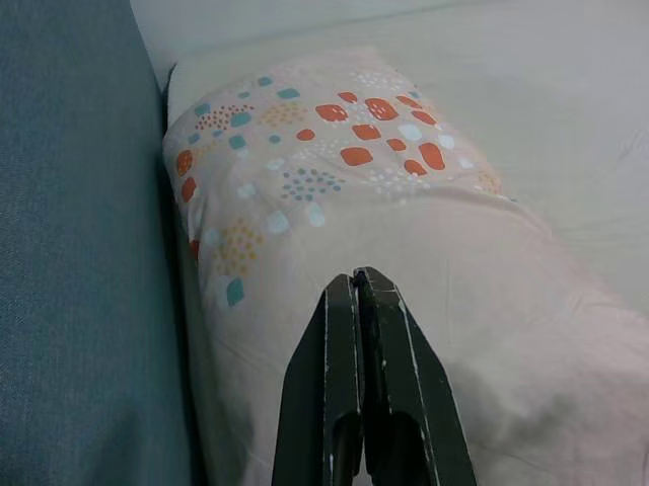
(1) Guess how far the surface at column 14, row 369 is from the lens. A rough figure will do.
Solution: 17 centimeters
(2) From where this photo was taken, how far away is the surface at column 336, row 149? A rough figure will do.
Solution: 42 centimeters
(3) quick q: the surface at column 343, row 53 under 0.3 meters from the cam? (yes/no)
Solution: no
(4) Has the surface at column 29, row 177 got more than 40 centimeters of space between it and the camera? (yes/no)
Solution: no
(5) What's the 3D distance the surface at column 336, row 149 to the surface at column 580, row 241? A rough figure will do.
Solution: 33 centimeters
